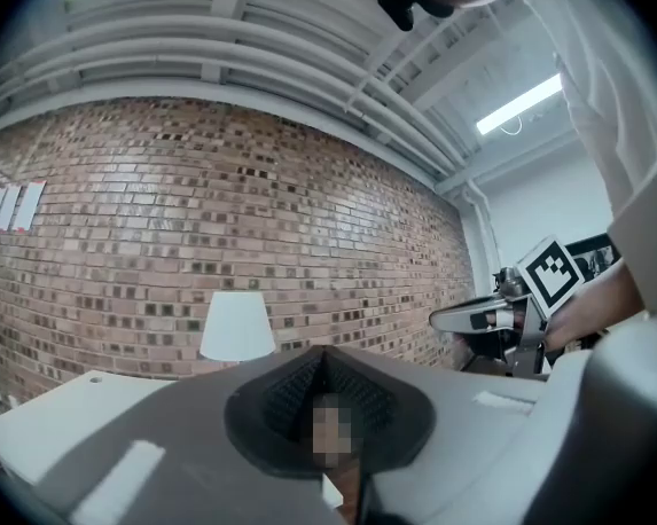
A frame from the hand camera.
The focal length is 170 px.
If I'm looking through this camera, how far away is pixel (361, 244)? Roughly 113.1 centimetres.
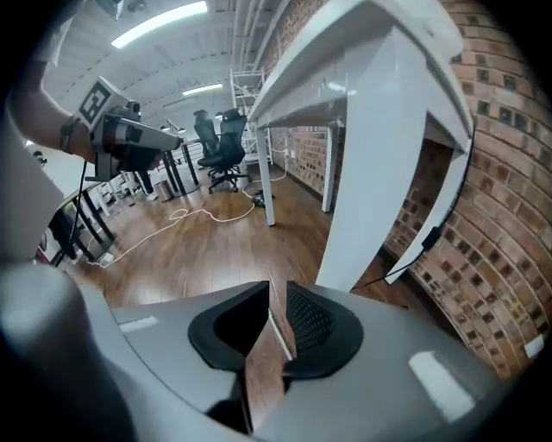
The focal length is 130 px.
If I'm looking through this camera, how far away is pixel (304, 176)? Roughly 149.8 centimetres.
